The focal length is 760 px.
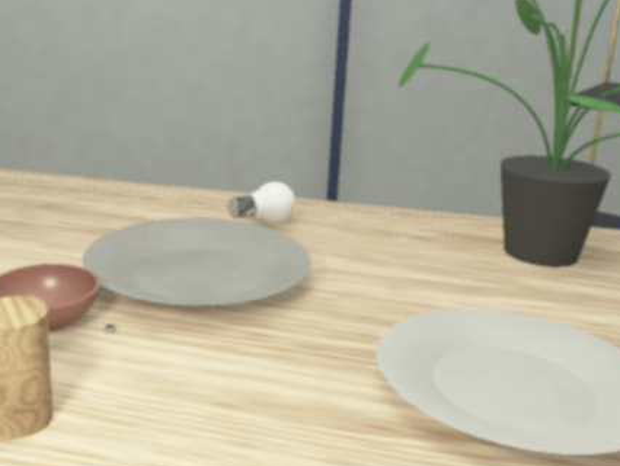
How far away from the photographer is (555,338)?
64.2 centimetres

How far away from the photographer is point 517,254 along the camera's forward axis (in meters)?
0.832

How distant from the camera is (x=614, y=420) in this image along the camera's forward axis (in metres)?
0.541

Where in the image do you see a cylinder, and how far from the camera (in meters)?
[13,366], 0.460 meters

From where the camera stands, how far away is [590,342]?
0.633 m

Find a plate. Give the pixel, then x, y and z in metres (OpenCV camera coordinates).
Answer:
[523, 380], at (0.157, 0.109, 0.592)

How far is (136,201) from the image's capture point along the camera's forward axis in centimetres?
94.4

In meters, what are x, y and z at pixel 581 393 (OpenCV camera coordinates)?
(0.194, 0.116, 0.581)

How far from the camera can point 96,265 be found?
0.704m

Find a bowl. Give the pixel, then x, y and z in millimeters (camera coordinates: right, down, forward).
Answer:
[51, 290], at (-231, 52, 657)

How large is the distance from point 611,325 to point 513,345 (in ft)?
0.387

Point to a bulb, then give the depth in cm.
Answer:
(265, 204), 86.9 cm

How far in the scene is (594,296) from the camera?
759mm

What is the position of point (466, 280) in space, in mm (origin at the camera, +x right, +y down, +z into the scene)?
(152, 46, 775)

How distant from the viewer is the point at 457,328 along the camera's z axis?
0.649m
